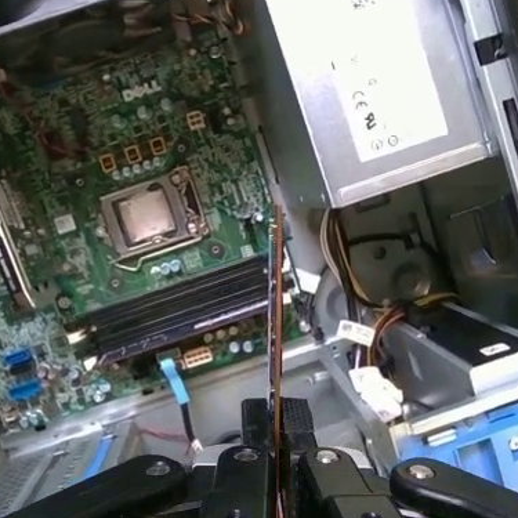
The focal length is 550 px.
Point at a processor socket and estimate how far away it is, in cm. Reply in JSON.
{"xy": [151, 217], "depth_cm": 38.3}
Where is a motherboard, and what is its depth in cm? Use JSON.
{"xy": [89, 207], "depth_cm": 38.5}
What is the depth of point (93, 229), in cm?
38.6
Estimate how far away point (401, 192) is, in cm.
40.1
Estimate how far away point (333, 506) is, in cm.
9.5
